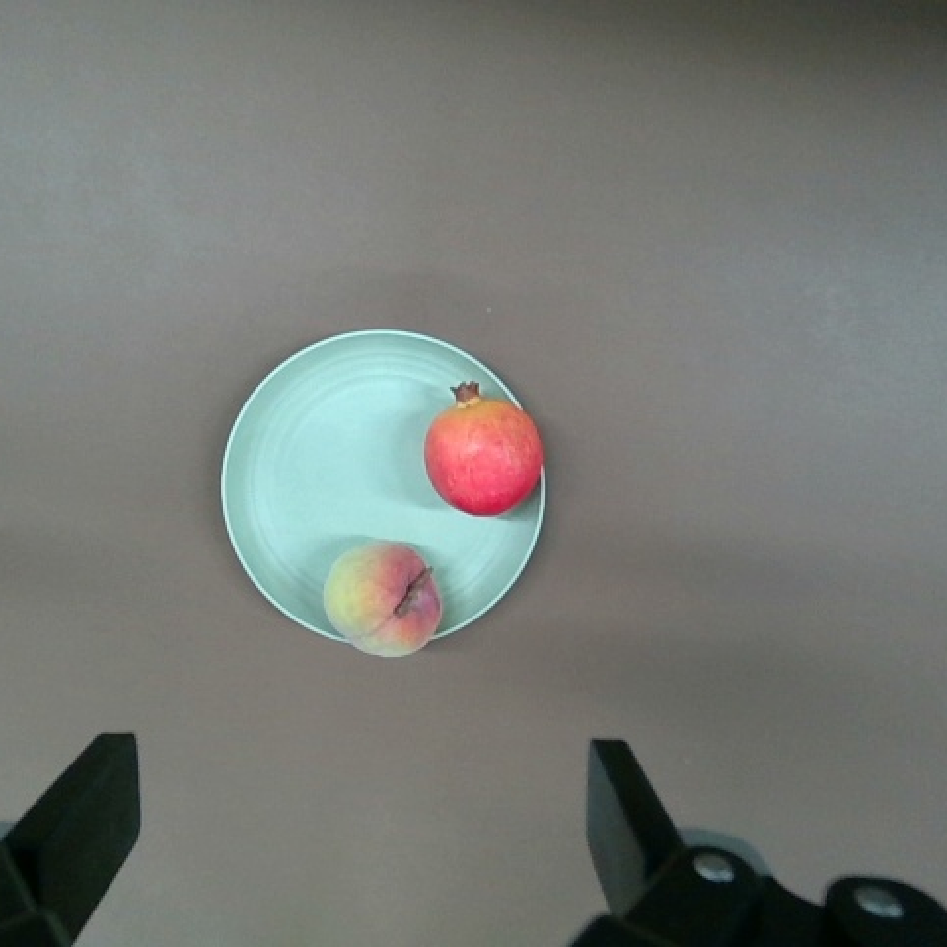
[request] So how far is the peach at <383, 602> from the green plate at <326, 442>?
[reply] 13 cm
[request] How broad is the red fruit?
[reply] 8 cm
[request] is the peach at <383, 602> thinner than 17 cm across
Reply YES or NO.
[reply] YES
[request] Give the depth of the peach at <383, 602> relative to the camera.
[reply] 50 cm
